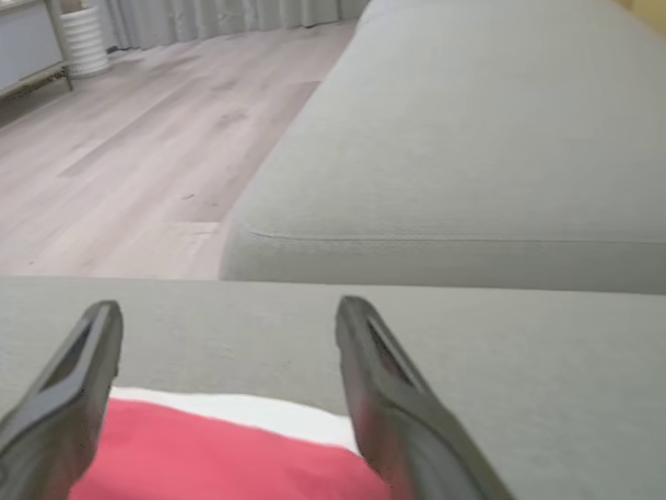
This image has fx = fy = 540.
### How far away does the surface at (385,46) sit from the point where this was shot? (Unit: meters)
1.023 meters

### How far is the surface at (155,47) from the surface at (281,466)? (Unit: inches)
156.4 inches

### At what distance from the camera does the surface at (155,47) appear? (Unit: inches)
143.8 inches

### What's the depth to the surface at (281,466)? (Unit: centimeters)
17.3 centimeters

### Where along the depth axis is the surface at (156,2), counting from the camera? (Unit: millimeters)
3527 millimeters

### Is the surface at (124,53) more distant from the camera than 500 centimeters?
Nope

